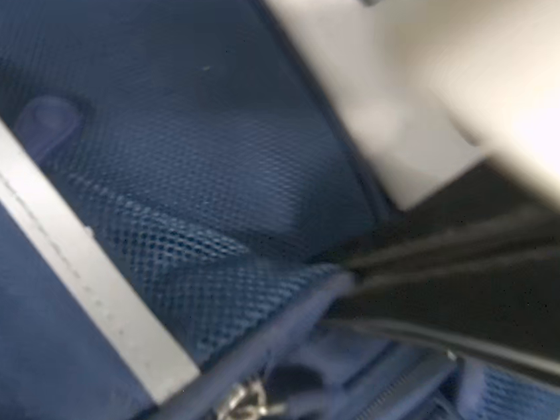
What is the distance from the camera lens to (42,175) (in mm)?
85

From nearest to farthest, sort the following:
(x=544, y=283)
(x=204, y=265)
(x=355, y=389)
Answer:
1. (x=544, y=283)
2. (x=204, y=265)
3. (x=355, y=389)

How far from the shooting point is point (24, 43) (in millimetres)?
106

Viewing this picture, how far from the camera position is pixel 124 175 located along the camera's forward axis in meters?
0.105

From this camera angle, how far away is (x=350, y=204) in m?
0.135

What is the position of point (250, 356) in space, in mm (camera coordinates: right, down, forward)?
(-6, 28, 89)

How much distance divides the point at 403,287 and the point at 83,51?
3.78 inches

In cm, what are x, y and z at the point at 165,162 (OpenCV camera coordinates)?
(-3.0, -1.1, 11.2)

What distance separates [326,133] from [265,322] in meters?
0.067

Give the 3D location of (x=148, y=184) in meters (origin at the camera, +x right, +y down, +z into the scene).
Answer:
(-0.033, -0.006, 0.108)

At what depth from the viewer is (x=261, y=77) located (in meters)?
0.138

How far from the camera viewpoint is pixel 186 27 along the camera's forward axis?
13.3cm

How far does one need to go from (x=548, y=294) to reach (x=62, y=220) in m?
0.086

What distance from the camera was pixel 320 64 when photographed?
153 mm

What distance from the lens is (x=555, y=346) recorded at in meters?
0.076

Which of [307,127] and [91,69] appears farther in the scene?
[307,127]

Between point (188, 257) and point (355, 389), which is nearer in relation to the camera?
point (188, 257)

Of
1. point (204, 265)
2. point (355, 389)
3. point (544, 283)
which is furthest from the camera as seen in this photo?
point (355, 389)

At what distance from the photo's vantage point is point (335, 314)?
110 millimetres

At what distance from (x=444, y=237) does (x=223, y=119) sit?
64mm

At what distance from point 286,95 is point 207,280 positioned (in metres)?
0.066

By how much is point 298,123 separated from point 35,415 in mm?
99
